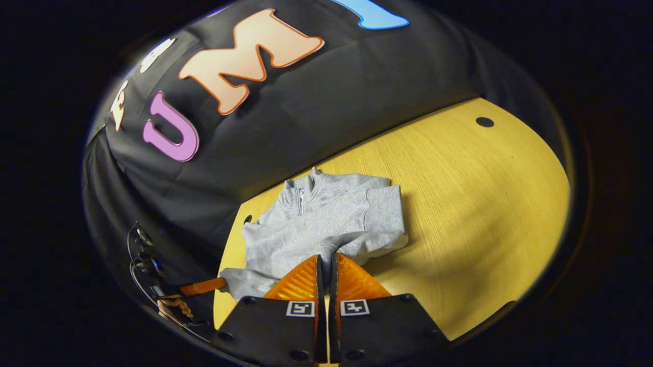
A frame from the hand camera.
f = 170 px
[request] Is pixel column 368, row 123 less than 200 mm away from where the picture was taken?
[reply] No
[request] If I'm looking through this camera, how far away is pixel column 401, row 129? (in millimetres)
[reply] Pixel column 401, row 129 sits about 417 mm away.
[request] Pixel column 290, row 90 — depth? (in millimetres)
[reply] 352 mm from the camera.
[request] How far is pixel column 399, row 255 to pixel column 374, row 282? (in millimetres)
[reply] Around 162 mm, point to point.
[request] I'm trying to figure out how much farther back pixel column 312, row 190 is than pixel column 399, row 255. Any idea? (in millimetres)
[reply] 201 mm.
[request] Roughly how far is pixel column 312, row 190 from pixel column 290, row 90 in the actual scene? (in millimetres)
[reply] Approximately 312 mm.
